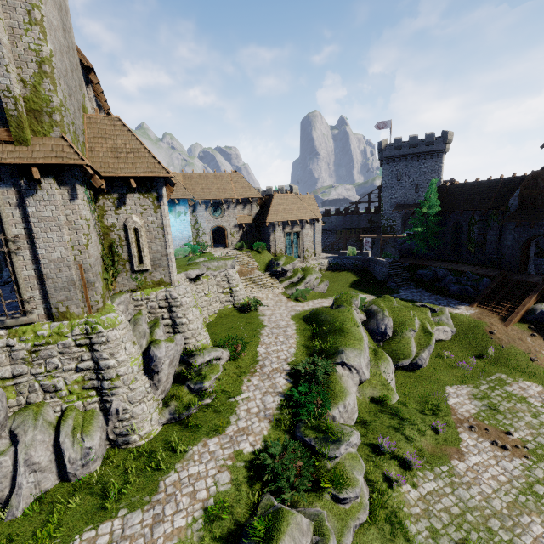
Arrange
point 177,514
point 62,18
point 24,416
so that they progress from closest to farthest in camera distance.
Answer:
point 177,514, point 24,416, point 62,18

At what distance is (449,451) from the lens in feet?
39.7

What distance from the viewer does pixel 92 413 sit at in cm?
1035

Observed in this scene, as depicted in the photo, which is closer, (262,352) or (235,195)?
(262,352)

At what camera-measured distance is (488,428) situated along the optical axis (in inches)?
516

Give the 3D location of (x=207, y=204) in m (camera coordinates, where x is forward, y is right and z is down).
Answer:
(32.09, -7.57, -7.97)

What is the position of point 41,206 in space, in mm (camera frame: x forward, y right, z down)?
(9586, -8133, -2292)

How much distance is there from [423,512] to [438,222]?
33.3 metres

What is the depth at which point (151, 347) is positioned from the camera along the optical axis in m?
11.4

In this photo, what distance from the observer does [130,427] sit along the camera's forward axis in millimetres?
10625

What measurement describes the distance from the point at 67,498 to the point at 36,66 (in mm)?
14422

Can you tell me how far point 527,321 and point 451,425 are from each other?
43.1 feet

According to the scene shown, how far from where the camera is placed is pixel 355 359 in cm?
1454

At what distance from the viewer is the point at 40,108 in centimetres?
943

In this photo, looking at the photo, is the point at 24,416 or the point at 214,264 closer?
the point at 24,416

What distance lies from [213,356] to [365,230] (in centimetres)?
4986

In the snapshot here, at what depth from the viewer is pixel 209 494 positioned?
877 cm

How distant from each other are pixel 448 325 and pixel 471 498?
13.1 m

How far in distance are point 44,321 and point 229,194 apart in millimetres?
25349

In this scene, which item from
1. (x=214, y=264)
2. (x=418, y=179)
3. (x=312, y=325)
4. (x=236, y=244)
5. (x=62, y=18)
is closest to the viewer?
(x=62, y=18)

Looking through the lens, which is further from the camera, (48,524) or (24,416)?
(24,416)

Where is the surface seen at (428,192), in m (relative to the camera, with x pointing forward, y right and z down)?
(32.88, 18.95, -9.61)

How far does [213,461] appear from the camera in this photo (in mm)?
9883
